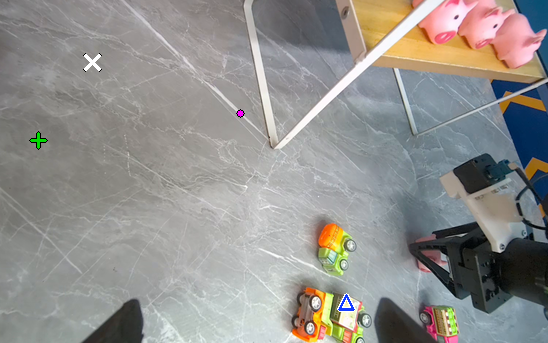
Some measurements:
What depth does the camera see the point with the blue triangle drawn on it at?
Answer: About 27.3 centimetres.
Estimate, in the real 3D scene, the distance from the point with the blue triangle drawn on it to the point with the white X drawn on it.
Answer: ~35.9 centimetres
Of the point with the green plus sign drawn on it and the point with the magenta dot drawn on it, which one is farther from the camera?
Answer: My answer is the point with the magenta dot drawn on it.
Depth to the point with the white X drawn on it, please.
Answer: Roughly 24.4 centimetres from the viewpoint.
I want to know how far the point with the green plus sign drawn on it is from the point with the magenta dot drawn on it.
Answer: Roughly 19.9 centimetres.
